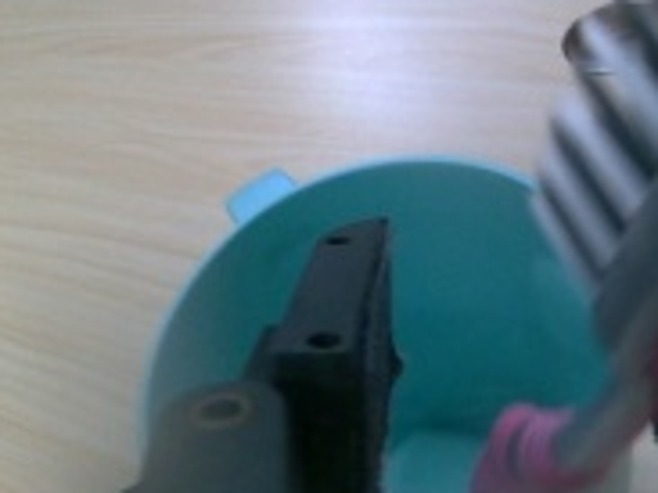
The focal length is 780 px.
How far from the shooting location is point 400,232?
171 millimetres

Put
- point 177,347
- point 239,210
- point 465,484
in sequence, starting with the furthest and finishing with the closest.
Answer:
point 465,484 → point 239,210 → point 177,347

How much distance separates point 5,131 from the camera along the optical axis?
429 mm

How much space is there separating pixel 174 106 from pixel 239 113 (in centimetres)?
4.0

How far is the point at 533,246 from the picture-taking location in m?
0.16

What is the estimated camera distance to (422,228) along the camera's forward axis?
0.17 meters

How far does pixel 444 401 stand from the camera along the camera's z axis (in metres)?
0.21

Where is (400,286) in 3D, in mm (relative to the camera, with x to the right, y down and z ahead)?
(17, 9, 184)

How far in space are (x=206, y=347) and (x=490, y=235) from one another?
2.45 inches

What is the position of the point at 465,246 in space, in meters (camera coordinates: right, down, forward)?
(0.030, 0.000, 0.168)

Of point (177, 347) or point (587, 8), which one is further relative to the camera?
point (587, 8)

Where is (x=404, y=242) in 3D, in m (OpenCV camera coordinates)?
(0.017, -0.001, 0.173)

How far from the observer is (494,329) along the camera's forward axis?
0.19 meters

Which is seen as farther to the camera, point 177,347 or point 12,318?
point 12,318

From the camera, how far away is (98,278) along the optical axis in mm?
328

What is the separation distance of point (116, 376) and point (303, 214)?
0.15 m

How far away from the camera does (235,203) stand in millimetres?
189

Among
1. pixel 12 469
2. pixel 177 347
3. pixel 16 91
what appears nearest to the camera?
pixel 177 347

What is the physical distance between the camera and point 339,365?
0.246ft

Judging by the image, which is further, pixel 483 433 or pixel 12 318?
pixel 12 318

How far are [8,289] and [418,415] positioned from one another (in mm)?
200

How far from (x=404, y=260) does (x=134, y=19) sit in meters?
0.34

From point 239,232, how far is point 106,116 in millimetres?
265
